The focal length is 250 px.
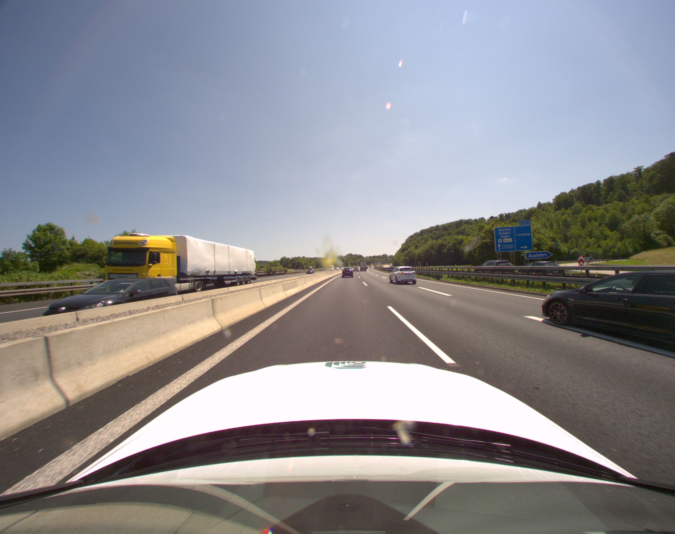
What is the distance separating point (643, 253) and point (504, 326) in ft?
344

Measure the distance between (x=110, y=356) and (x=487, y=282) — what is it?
2170cm

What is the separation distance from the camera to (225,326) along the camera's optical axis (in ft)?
21.4

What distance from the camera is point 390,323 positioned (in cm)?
684

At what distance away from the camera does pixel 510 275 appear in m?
17.2

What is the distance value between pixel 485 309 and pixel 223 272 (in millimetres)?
21085

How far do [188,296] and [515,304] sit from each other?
12.6 m

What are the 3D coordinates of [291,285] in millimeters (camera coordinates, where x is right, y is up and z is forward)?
(-3067, -1175, 15376)

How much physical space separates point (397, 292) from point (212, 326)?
37.5 ft

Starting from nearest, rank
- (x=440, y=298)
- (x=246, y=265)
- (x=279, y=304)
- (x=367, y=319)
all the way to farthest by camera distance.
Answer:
(x=367, y=319), (x=279, y=304), (x=440, y=298), (x=246, y=265)

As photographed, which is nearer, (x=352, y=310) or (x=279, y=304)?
(x=352, y=310)

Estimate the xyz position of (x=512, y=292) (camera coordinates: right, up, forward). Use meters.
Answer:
(9.91, -1.56, 14.68)

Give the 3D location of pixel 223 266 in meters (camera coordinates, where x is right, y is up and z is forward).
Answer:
(-10.74, -0.08, 22.78)

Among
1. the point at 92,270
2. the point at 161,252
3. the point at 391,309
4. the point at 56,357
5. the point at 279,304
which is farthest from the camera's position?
the point at 92,270

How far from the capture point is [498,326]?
6339mm

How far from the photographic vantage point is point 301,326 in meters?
6.70

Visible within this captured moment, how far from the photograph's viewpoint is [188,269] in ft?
59.7

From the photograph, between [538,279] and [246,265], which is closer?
[538,279]

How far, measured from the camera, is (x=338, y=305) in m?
10.4

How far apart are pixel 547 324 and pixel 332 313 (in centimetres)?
603

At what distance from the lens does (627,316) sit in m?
4.96

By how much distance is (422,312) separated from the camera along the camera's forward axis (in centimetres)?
851

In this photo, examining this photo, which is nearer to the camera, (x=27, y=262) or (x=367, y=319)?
(x=367, y=319)
